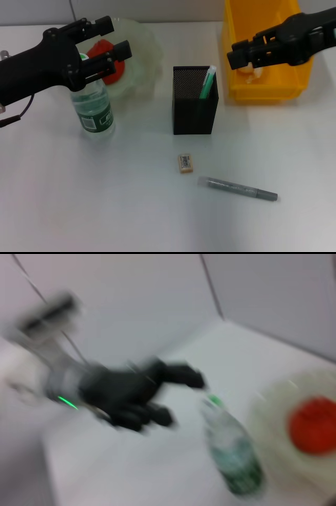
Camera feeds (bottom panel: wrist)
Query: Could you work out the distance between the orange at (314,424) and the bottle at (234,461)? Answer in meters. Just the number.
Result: 0.147
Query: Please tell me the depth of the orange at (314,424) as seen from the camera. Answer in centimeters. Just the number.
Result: 47.1
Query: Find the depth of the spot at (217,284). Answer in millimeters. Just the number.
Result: 860
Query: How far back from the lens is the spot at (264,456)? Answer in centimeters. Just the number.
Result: 48.2
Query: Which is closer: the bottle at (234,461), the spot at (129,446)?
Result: bottle at (234,461)
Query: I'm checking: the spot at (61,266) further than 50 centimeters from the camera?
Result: yep
